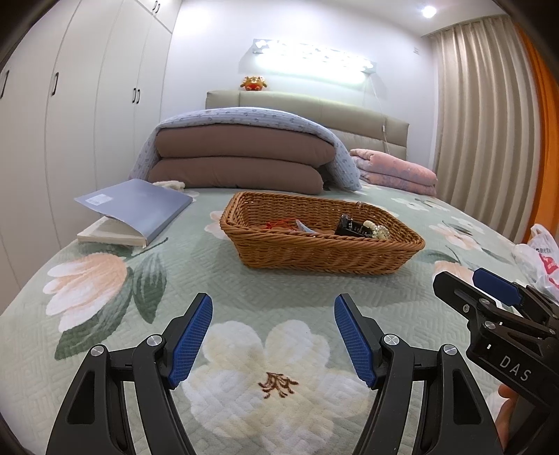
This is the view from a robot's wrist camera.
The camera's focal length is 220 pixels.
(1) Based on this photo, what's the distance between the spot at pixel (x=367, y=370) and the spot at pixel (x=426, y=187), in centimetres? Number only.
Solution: 166
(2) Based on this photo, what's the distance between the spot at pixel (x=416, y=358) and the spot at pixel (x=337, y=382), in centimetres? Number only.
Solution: 10
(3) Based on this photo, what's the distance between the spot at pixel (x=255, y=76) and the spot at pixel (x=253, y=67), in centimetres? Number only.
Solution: 11
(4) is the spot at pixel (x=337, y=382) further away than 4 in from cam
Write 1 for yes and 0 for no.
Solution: 1
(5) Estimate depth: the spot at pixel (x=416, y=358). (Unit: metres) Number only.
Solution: 0.06
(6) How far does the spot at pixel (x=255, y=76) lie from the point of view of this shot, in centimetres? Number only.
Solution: 153
